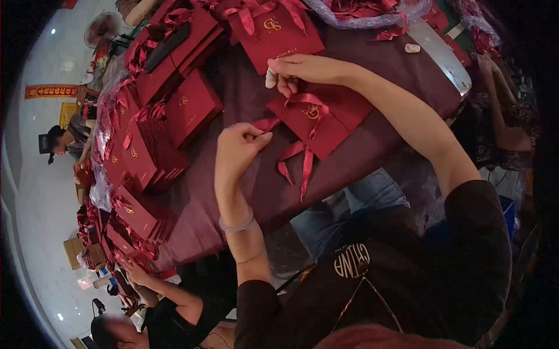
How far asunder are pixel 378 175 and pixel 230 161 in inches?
17.50

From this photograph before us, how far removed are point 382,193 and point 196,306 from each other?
78.4 centimetres

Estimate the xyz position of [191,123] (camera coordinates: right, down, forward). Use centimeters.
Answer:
(-17.6, -11.5, 33.7)

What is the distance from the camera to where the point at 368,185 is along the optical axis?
483 mm

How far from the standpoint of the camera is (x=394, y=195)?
44.0 centimetres

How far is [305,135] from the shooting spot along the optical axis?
11.25 inches

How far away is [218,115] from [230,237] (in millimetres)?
246

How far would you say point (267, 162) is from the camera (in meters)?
0.33

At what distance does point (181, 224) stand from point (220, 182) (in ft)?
0.89

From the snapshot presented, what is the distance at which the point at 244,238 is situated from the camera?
308mm

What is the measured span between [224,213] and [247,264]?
0.403 ft

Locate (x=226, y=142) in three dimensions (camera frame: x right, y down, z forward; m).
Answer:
(-0.072, -0.053, 0.262)

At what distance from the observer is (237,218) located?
0.946 ft

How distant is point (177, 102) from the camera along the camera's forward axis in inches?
13.98

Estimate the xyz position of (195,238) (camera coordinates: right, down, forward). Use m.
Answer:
(-0.207, 0.161, 0.419)

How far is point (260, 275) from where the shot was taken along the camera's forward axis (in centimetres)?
30.2

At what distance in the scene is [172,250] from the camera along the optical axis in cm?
47.6
